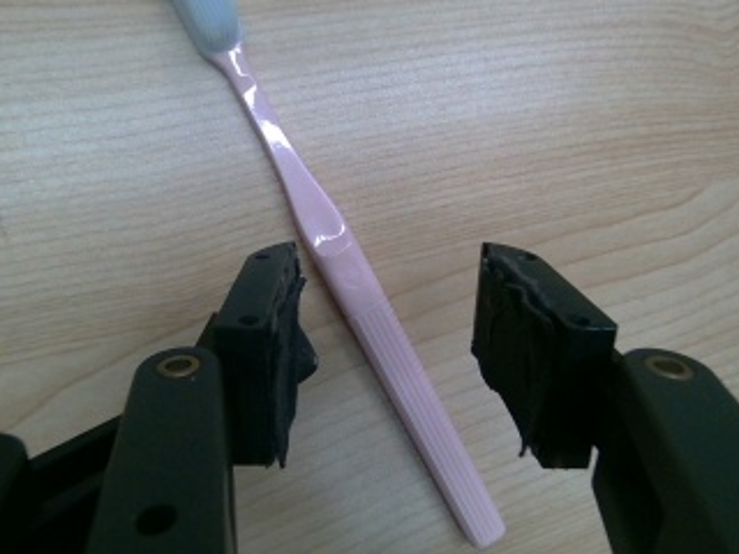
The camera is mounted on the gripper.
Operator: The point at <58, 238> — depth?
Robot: 4.7 inches
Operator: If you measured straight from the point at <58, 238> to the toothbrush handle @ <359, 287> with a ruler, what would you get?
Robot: 3.0 inches
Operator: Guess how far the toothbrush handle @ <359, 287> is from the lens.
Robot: 5.4 inches
